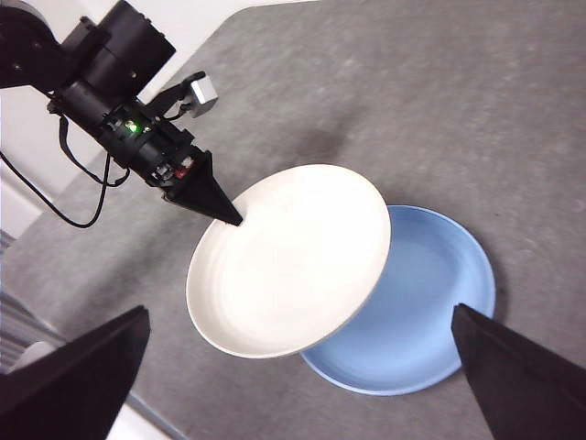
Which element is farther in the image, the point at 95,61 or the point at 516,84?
the point at 516,84

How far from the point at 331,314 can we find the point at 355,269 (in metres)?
0.045

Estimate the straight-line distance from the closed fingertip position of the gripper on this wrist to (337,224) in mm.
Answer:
271

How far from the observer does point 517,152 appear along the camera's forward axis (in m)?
0.460

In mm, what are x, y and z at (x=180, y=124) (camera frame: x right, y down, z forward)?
(-224, -177, 776)

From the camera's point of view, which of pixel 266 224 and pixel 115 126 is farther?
pixel 266 224

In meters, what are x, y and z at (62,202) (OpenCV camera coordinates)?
(-0.439, -0.031, 0.767)

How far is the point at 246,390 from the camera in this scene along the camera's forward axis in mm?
417

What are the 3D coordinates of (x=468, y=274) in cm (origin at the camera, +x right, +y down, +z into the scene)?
(15.8, 5.2, 39.0)

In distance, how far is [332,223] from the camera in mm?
394

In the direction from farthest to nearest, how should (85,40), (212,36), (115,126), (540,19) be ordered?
(212,36) > (540,19) > (115,126) > (85,40)

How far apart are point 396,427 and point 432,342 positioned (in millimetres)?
78

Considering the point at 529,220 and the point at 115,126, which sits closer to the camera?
the point at 115,126

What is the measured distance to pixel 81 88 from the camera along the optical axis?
0.353 metres

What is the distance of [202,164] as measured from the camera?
40.2cm

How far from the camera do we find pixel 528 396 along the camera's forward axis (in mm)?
87

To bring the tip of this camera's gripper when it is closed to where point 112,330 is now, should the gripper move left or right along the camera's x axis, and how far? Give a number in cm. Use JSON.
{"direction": "left", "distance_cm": 4.8}

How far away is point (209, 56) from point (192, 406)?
72.8 centimetres

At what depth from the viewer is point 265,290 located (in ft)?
1.256

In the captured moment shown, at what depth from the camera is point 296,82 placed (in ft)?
2.335

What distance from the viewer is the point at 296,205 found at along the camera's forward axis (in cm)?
42.2

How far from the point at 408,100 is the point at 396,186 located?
6.04 inches

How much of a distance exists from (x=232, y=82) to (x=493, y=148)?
0.510 metres

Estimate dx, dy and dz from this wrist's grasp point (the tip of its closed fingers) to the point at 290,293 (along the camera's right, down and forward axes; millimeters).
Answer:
(-10, 38, 247)

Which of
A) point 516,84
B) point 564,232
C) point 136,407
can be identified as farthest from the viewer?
point 516,84

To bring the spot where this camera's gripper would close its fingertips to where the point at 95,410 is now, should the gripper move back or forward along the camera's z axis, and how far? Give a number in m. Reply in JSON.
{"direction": "back", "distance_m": 0.027}

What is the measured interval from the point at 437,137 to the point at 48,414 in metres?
0.508
